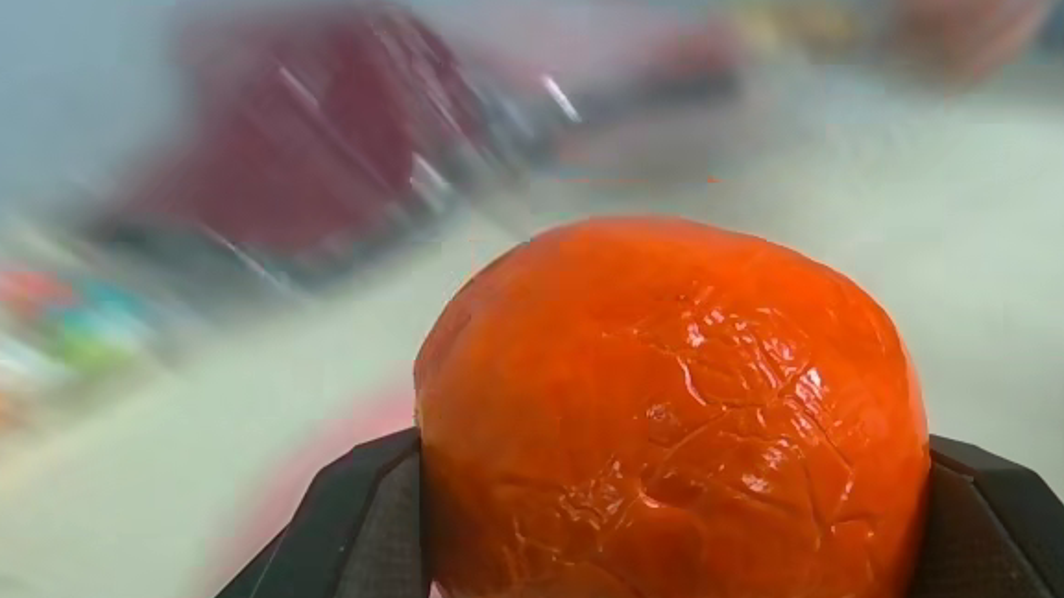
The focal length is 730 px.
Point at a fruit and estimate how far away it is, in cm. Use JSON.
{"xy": [673, 418], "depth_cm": 7.4}
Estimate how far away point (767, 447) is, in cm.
7.3
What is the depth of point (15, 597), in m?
0.220
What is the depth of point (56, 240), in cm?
31.9
